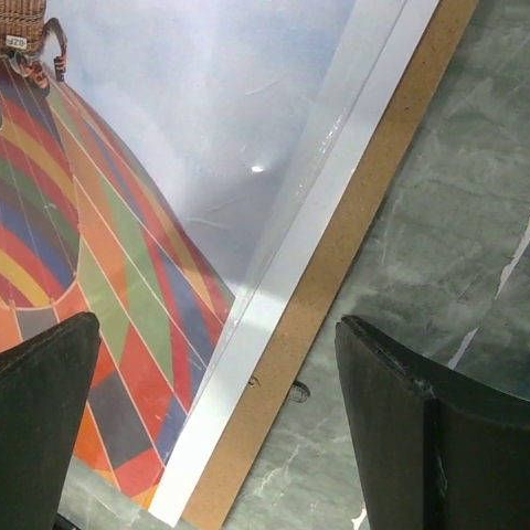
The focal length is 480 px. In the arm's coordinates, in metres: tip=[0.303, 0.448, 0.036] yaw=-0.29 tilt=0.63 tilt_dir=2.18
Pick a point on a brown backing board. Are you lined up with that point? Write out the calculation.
Brown backing board: at (339, 245)
Where the gripper would land if lowered vertically: (244, 297)
Error right in the picture ≈ 0.030 m
Error up in the picture ≈ 0.026 m
Picture right, in the arm's axes = (cos(yaw), sin(yaw)) = (cos(-0.29), sin(-0.29)) = (0.958, -0.286)
Picture up, in the arm's axes = (-sin(yaw), cos(yaw)) = (0.286, 0.958)
Move = error right * picture right + error up * picture up = 0.030 * (0.958, -0.286) + 0.026 * (0.286, 0.958) = (0.036, 0.016) m
Target = tip + move = (0.303, 0.448) + (0.036, 0.016) = (0.339, 0.464) m
Distance to move = sqrt(0.036^2 + 0.016^2) = 0.039 m
Lined up (within 0.02 m)? 0.039 >= 0.02, so no
